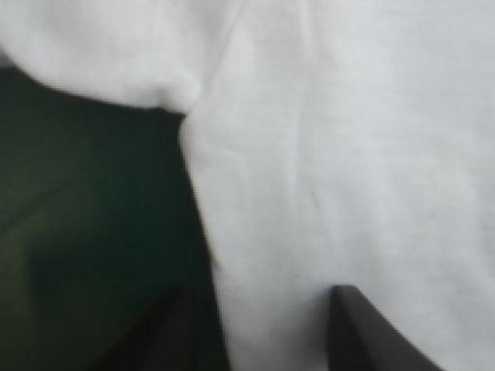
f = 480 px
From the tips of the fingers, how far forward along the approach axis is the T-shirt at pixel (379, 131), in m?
0.012 m
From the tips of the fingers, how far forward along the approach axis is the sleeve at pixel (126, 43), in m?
0.008 m
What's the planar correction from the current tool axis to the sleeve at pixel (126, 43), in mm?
left 30 mm, then up 65 mm
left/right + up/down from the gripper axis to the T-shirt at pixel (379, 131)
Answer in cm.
right 2.7 cm, then up 4.5 cm
